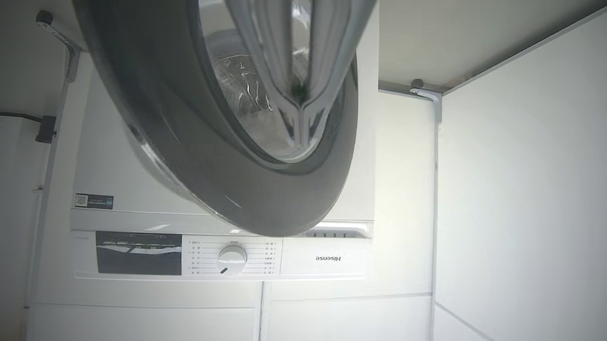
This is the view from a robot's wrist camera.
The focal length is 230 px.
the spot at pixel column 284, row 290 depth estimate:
1.065 meters
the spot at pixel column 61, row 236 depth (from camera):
0.919 meters
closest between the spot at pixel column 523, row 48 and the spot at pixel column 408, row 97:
the spot at pixel column 523, row 48
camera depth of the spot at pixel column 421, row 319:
1.180 meters
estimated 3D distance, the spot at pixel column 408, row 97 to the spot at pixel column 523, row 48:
0.500 meters
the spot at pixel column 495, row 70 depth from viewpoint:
0.985 meters
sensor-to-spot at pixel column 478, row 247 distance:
0.973 meters
